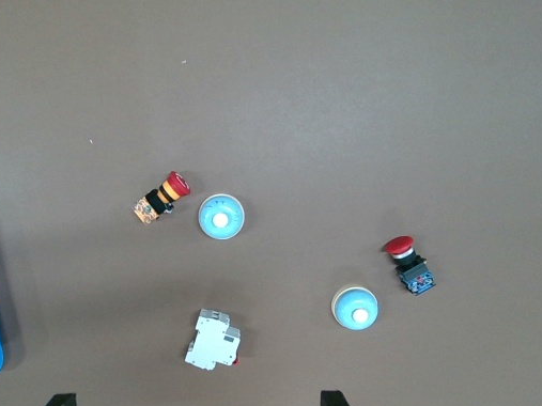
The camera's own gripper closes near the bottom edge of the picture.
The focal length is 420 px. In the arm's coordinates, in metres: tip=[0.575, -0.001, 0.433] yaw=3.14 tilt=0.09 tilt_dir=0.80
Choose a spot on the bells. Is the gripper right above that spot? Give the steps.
Bells: at (222, 218)
Where the gripper would land: (234, 236)
Gap right in the image ~ -0.013 m
Gap up in the image ~ 0.029 m
Image right, in the arm's axes = (cos(yaw), sin(yaw)) = (cos(3.14), sin(3.14)) = (-1.000, 0.002)
Image up, in the arm's axes = (-sin(yaw), cos(yaw)) = (-0.002, -1.000)
Move = gap right * image right + gap up * image up = -0.013 * (-1.000, 0.002) + 0.029 * (-0.002, -1.000) = (0.013, -0.029) m
Target = tip + move = (0.575, -0.001) + (0.013, -0.029) = (0.588, -0.030) m
Length of the move = sqrt(0.013**2 + (-0.029)**2) = 0.032 m
Lined up (within 0.02 m)? 0.032 >= 0.02, so no
